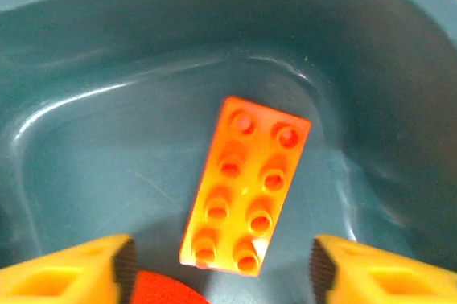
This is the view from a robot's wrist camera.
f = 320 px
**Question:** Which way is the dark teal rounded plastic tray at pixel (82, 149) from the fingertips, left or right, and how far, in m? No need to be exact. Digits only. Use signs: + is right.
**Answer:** -0.06

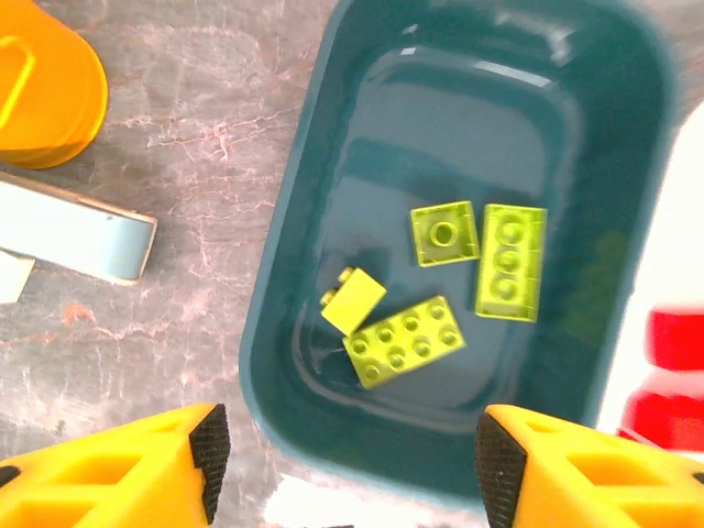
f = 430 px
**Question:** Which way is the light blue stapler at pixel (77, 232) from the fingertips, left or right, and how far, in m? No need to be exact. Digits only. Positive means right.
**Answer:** -0.14

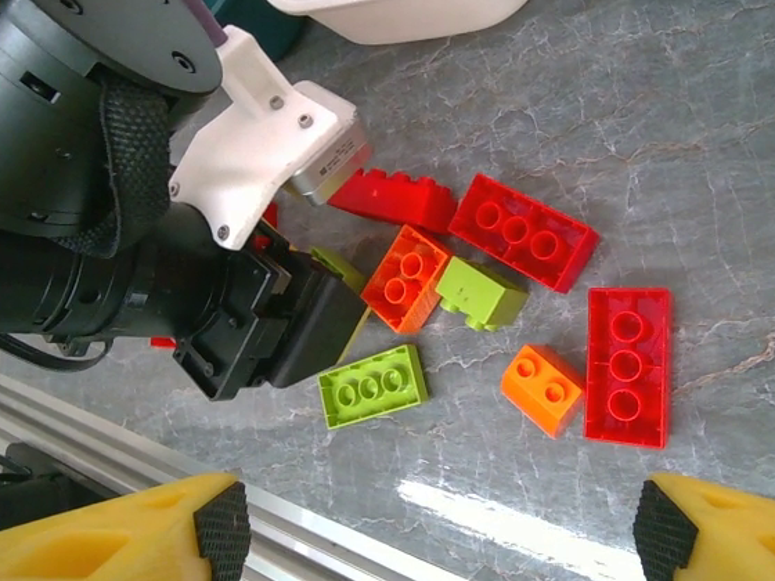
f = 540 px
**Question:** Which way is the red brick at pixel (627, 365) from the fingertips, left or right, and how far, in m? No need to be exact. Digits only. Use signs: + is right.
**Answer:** +0.08

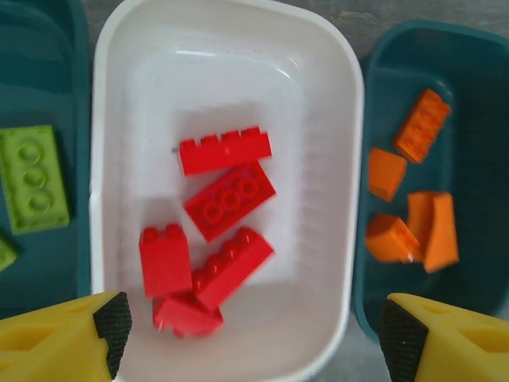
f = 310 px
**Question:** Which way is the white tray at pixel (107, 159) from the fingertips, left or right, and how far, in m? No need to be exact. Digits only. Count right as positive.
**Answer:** -0.08

